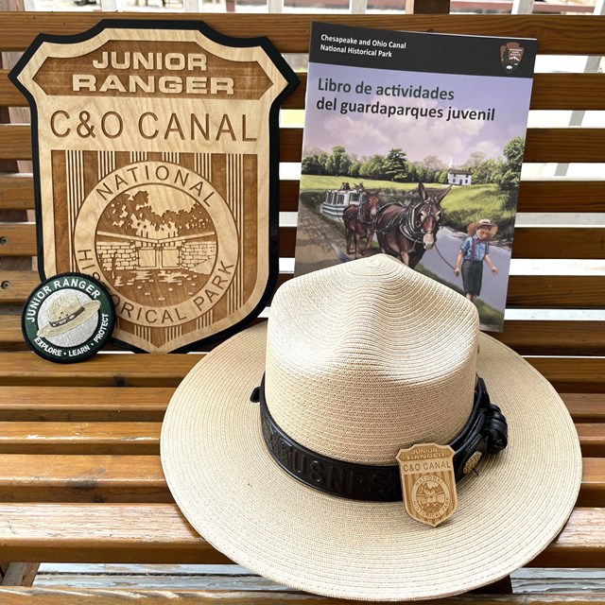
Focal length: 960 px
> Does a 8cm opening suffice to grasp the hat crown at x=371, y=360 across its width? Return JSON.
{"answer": false}
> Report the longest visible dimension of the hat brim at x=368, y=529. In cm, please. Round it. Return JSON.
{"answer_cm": 32}
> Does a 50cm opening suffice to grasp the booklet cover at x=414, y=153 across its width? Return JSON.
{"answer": true}
